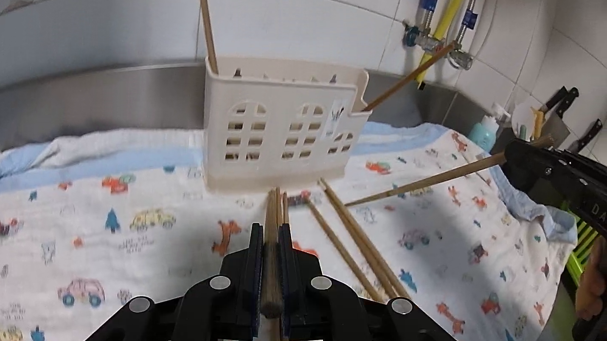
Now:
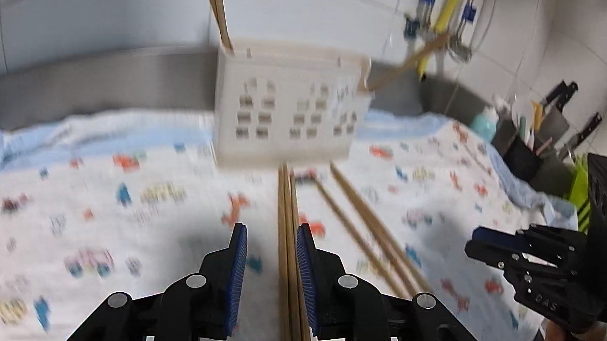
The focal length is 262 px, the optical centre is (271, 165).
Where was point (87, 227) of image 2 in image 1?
[77, 255]
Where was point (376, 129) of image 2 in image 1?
[372, 143]
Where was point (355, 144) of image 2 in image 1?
[350, 160]
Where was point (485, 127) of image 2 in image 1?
[485, 137]
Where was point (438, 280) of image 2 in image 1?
[434, 304]
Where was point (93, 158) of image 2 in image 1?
[82, 180]
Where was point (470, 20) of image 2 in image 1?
[471, 26]
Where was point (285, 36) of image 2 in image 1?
[278, 48]
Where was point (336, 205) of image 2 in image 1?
[331, 228]
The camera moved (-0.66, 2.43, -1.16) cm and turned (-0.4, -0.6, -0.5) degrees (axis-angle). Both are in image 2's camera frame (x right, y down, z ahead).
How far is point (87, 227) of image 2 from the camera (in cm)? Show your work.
Same point in image 1: (77, 255)
Lens distortion: too large to triangulate
Depth: about 20.9 cm
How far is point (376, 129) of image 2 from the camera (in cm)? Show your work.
Same point in image 1: (372, 143)
Lens distortion: too large to triangulate
Depth: about 46.3 cm
